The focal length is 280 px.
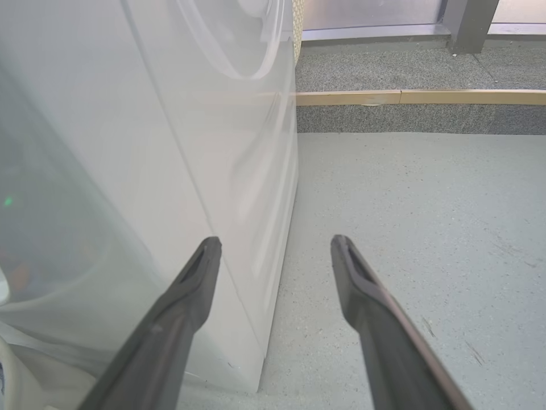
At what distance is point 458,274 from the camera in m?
0.432

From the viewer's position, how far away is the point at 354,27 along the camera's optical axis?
79.3cm

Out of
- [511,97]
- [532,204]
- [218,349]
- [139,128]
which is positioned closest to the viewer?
[139,128]

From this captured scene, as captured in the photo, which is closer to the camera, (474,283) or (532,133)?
(474,283)

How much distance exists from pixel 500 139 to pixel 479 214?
26.0 cm

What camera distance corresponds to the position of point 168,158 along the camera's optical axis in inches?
4.91

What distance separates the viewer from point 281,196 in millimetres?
404

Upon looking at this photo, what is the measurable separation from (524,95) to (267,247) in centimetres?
66.4

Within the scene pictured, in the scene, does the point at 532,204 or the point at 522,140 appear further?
the point at 522,140

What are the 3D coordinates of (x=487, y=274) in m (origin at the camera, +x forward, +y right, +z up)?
(0.427, 0.333, -0.109)

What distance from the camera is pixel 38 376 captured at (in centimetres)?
25.3

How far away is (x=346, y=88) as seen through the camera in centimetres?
64.4

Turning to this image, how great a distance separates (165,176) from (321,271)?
1.250ft

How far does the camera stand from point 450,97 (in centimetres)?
60.2

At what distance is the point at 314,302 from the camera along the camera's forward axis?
0.430m

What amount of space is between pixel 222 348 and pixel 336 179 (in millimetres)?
450

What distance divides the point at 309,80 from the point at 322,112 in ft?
0.291

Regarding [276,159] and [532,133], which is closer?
[276,159]

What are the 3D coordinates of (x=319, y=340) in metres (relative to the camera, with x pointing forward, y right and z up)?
(0.391, 0.065, -0.189)

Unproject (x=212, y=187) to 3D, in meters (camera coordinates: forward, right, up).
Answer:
(0.172, -0.037, 0.011)

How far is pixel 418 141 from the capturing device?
2.128 feet

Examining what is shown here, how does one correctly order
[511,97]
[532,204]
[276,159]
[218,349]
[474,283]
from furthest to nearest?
1. [511,97]
2. [532,204]
3. [474,283]
4. [276,159]
5. [218,349]

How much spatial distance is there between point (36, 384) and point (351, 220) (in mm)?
472
